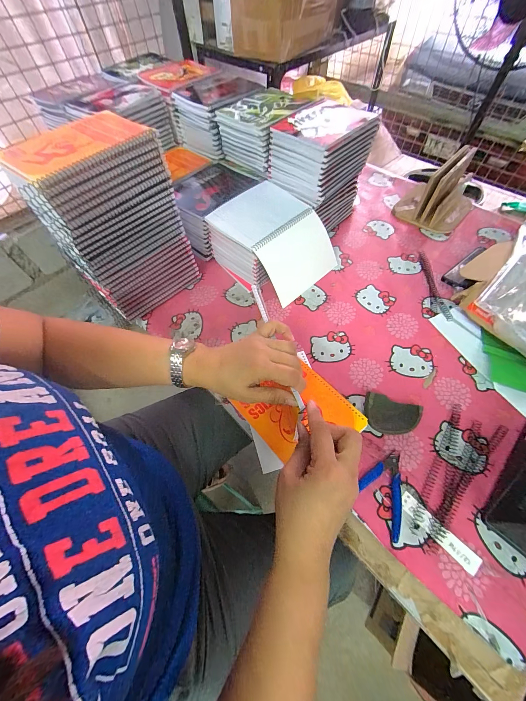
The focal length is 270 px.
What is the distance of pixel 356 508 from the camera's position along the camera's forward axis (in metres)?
0.40

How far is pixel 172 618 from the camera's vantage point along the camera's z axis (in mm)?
311

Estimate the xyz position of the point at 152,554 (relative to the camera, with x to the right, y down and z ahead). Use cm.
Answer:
(-9.3, 17.2, 22.5)

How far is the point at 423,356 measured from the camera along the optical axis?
0.53 m

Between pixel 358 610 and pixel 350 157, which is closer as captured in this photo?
pixel 350 157

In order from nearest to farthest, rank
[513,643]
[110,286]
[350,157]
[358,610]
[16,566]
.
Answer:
[16,566] < [513,643] < [110,286] < [350,157] < [358,610]

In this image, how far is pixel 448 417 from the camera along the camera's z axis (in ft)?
1.53

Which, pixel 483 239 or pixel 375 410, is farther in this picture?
pixel 483 239

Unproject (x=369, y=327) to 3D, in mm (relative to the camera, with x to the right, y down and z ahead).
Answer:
(226, -49, 571)

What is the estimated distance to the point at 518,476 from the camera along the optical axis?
0.38 meters

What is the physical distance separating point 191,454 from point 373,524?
303 mm

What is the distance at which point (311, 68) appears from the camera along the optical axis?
1445 millimetres

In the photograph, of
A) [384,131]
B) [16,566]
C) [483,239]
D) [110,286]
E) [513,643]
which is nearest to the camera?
[16,566]

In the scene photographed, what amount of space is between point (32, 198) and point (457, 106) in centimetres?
189.6

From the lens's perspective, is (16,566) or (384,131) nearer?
(16,566)

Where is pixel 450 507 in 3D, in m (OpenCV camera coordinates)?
(0.275, 0.230, 0.392)

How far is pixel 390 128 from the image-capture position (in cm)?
152.8

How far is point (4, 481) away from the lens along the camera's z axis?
18.4 centimetres

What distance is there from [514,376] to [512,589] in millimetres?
319

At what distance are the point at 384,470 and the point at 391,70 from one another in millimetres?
1943

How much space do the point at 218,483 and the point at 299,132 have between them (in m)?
1.00

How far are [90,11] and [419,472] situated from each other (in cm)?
173.7

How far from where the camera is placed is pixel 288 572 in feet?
0.74
